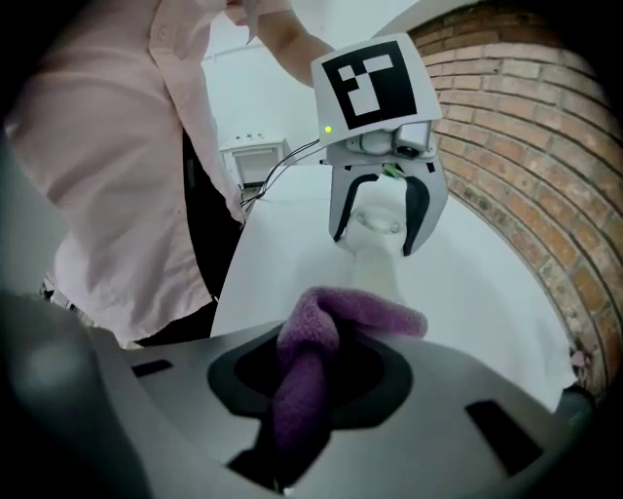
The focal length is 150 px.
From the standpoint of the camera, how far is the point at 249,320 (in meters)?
0.12

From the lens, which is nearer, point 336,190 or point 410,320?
point 410,320

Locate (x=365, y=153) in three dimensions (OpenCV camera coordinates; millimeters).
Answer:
(49, -83, 114)

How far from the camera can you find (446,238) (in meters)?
0.21

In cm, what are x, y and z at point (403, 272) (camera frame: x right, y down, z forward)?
(10.9, 3.1, 15.6)

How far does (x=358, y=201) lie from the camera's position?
0.29 m

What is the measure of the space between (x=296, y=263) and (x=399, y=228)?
12.4cm

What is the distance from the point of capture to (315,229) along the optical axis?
0.704 ft

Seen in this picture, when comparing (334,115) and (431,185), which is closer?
(334,115)

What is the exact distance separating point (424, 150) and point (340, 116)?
6.5 cm

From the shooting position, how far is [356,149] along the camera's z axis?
0.11 m

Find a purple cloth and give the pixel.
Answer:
(312, 341)

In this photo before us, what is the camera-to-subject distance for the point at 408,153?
0.09m

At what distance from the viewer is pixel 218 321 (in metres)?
0.11

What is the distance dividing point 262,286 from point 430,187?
18.9 cm

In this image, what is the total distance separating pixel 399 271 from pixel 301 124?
7.494 ft

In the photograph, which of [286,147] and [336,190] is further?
[286,147]

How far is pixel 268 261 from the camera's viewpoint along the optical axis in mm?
167
